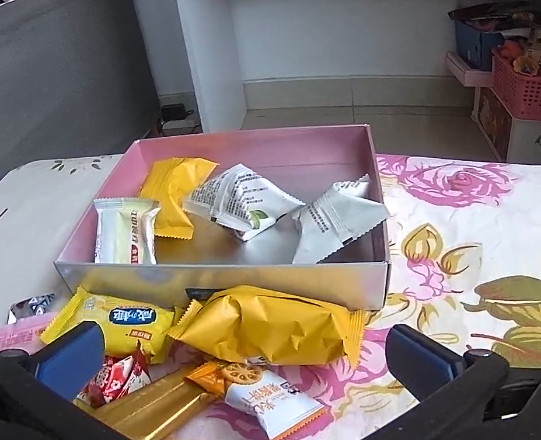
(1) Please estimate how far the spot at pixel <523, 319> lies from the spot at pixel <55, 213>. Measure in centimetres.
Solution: 46.1
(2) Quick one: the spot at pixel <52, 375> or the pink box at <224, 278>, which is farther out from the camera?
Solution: pink box at <224, 278>
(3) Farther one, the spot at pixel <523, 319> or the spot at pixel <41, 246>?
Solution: spot at pixel <41, 246>
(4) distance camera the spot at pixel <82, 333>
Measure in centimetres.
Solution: 11.3
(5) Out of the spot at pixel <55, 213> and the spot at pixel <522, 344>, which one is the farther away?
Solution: spot at pixel <55, 213>
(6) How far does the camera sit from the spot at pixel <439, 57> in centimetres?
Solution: 114.9
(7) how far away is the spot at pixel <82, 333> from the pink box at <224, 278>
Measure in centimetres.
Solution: 17.8
